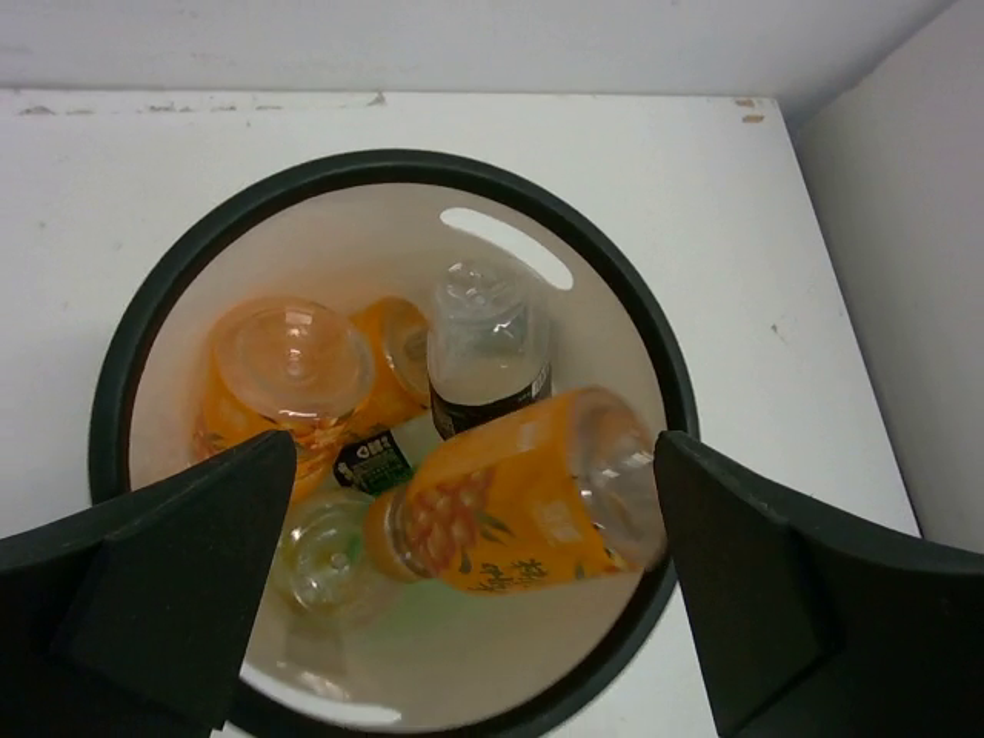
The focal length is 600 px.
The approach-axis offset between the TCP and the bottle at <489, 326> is 9.7 cm.
